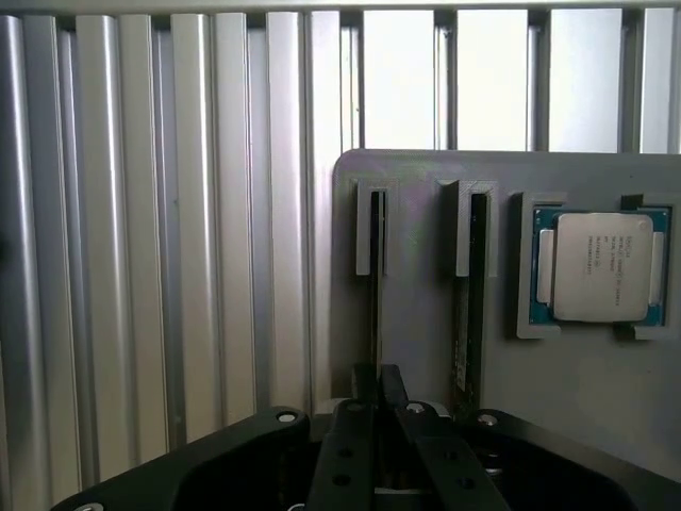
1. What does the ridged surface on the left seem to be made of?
Bare metal, perhaps aluminium
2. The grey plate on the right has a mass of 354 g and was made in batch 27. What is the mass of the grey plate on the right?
The grey plate has a mass of 354 g.
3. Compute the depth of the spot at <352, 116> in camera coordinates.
approx. 17.9 cm
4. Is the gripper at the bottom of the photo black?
Yes, the gripper is black.
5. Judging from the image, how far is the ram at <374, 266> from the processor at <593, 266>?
approx. 8.4 cm
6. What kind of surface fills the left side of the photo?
It is a silvery surface with long parallel ridges and grooves.
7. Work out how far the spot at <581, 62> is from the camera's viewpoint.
approx. 17.7 cm
